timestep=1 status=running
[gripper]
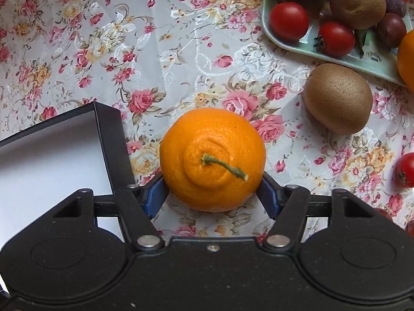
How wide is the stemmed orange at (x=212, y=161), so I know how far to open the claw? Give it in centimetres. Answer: About 6.1 cm.
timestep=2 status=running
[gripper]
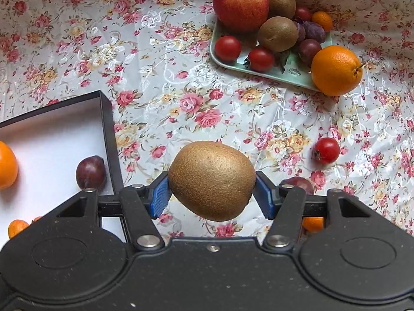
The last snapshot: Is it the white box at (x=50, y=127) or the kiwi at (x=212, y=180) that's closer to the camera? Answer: The kiwi.
